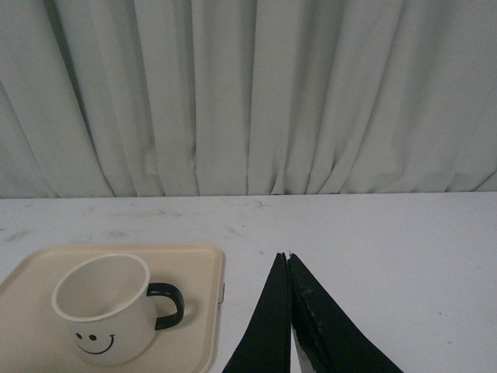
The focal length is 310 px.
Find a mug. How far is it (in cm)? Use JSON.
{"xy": [102, 299], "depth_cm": 36.2}
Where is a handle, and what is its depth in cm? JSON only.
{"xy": [163, 289], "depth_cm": 32.8}
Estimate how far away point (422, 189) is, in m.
0.64
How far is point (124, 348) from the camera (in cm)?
31.5
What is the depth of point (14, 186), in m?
0.62
